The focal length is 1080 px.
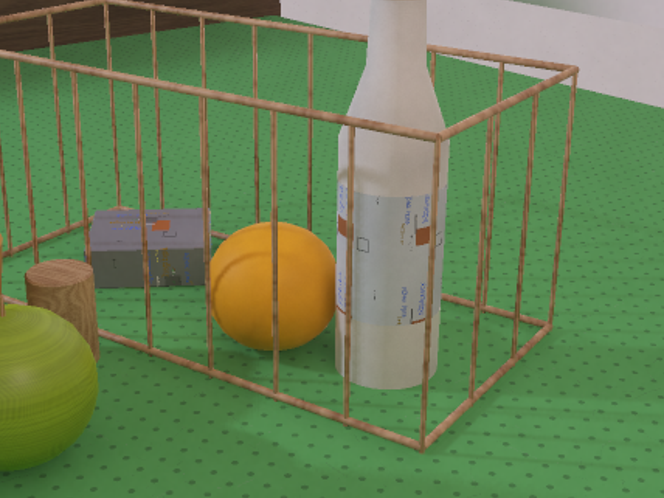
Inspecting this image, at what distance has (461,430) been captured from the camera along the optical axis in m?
0.567

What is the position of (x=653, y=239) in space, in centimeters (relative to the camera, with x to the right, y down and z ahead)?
(24.6, -0.7, 81.9)

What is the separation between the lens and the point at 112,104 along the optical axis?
0.825m

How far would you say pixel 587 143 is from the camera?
104.8 centimetres

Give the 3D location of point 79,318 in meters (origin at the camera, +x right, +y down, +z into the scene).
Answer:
(-0.142, 0.039, 0.608)

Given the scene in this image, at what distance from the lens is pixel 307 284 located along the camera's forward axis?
0.611 metres

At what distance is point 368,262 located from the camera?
57.9 centimetres

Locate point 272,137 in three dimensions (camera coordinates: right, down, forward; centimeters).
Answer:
(-3.0, -5.5, 53.5)

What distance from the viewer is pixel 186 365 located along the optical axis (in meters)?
0.622

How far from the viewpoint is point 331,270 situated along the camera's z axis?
0.627 m

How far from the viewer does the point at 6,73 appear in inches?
50.28

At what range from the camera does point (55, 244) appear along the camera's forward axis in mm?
796
